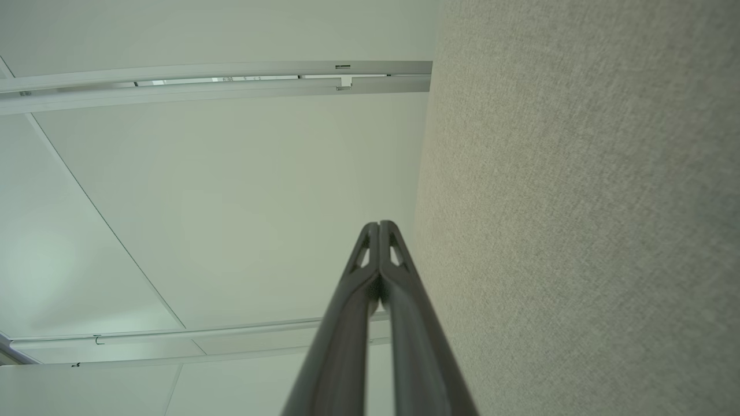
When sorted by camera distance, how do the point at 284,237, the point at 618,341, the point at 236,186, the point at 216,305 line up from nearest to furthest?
the point at 618,341, the point at 236,186, the point at 284,237, the point at 216,305

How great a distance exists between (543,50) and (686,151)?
0.099m

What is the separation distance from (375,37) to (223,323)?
4.099 feet

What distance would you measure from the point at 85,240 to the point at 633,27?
1.317 metres

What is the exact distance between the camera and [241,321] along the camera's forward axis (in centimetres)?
122.6

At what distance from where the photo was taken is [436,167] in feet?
1.230

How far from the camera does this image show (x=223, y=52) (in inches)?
25.34

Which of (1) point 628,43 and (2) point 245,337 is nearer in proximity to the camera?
(1) point 628,43

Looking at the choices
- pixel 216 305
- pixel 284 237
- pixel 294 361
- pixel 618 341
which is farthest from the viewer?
pixel 294 361

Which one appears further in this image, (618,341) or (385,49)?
(385,49)

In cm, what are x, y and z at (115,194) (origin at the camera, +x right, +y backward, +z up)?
(-76.6, -82.9, 4.2)

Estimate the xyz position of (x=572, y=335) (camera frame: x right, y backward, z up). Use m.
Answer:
(0.119, -0.164, -0.075)

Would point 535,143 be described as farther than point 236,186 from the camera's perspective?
No

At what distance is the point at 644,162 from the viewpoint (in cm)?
11.6

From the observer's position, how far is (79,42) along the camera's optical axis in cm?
59.6

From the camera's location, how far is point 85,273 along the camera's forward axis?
0.976 m

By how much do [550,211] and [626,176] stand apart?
0.164 feet

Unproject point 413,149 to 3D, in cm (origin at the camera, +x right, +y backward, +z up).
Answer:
(12.6, -81.5, 16.7)

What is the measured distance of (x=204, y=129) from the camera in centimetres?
73.6

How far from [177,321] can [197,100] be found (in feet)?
3.220

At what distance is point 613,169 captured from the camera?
0.427 feet

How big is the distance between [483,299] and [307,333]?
1.173m

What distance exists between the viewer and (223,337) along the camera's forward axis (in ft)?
4.105
